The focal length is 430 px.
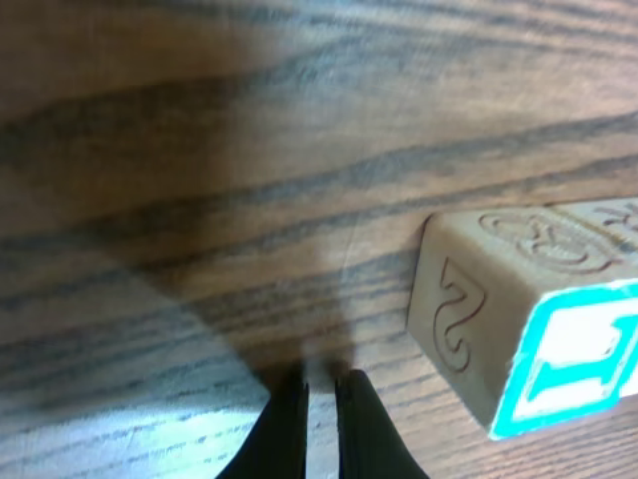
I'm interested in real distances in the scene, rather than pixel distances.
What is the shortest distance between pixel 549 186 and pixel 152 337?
0.284ft

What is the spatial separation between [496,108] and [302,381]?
67mm

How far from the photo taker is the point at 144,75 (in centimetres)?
6.0

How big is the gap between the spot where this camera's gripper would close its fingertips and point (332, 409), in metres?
0.011

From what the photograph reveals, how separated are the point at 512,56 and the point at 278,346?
0.231ft

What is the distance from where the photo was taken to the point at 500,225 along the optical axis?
82mm

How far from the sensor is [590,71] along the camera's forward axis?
0.083m

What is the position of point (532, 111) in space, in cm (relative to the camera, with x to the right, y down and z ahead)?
(4.1, -2.5, 8.3)

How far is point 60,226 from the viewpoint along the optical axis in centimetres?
6.6

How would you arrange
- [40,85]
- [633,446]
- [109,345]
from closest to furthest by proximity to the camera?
[40,85]
[109,345]
[633,446]

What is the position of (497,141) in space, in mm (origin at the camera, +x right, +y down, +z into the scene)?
(35, -19, 84)

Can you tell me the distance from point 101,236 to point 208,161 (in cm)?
2.1

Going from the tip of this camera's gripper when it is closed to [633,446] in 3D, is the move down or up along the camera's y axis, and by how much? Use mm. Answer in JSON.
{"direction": "down", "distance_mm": 46}

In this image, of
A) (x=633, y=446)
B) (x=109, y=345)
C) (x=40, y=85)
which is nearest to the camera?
(x=40, y=85)

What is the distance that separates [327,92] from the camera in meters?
0.069

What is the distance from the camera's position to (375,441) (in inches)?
2.50

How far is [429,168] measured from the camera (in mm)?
82

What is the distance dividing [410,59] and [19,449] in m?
0.101

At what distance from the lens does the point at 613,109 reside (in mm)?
89

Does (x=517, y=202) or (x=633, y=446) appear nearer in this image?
(x=517, y=202)

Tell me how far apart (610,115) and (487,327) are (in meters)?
0.055

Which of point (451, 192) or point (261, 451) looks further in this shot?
point (451, 192)

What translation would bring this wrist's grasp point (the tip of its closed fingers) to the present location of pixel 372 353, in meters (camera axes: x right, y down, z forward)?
(0.014, -0.008, 0.004)

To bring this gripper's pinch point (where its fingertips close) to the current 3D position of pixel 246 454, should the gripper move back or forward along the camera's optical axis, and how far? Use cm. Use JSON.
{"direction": "back", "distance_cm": 3.5}

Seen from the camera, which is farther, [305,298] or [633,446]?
[633,446]

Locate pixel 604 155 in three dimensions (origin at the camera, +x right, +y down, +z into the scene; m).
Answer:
(0.062, -0.018, 0.094)

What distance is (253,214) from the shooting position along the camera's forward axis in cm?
7.5
